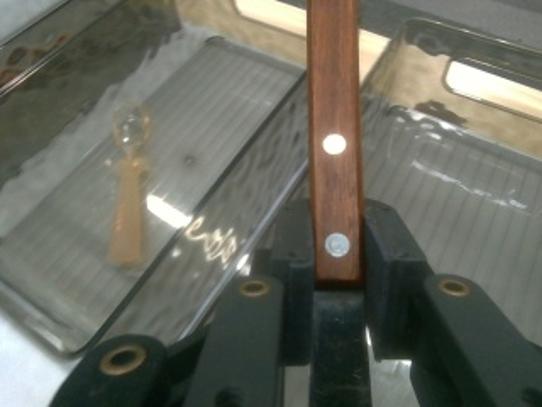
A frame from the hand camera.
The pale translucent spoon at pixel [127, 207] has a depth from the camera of 259 millimetres.
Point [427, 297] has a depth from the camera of 66 millimetres.
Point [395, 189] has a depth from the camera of 255 millimetres.
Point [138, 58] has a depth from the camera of 311 millimetres.
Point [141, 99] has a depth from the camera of 316 millimetres.
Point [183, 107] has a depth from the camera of 311 millimetres.
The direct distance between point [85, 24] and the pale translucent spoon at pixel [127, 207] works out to 139 millimetres.
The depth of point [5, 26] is 380 millimetres.
